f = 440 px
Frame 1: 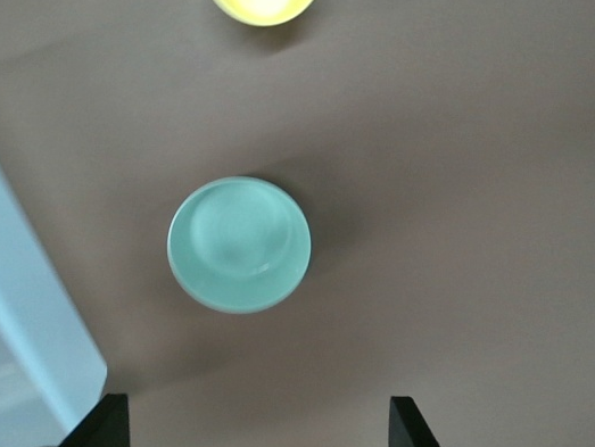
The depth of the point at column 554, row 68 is 395 millimetres.
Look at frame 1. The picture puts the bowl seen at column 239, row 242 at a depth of 416 millimetres.
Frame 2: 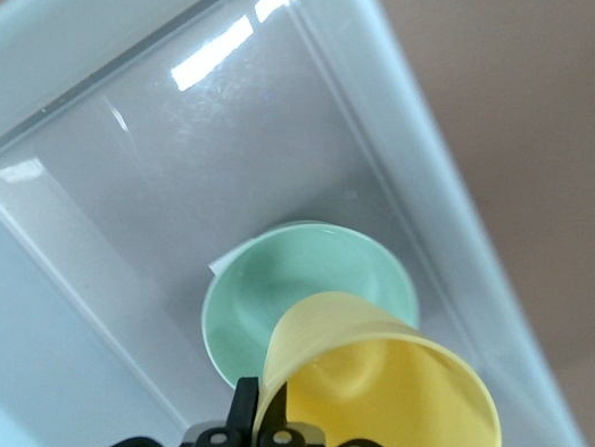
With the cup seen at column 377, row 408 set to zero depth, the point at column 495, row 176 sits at 71 millimetres.
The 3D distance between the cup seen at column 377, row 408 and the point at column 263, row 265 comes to 118 millimetres.
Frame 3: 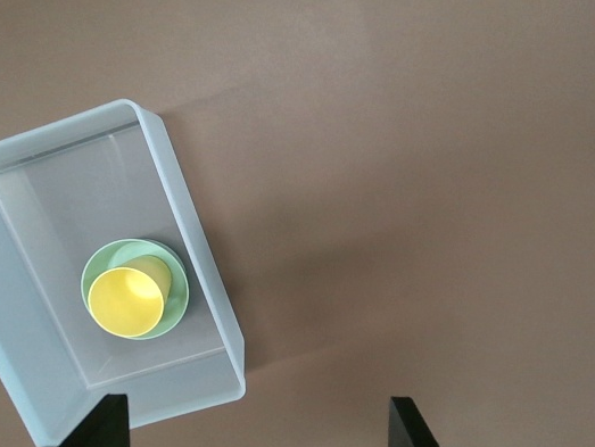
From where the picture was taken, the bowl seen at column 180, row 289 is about 524 millimetres away.
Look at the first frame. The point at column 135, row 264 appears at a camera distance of 423 millimetres.
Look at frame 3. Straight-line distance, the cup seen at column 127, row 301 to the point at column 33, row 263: 163 millimetres.
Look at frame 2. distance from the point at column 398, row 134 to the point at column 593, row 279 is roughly 173 millimetres
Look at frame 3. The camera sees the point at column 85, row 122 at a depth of 431 millimetres.
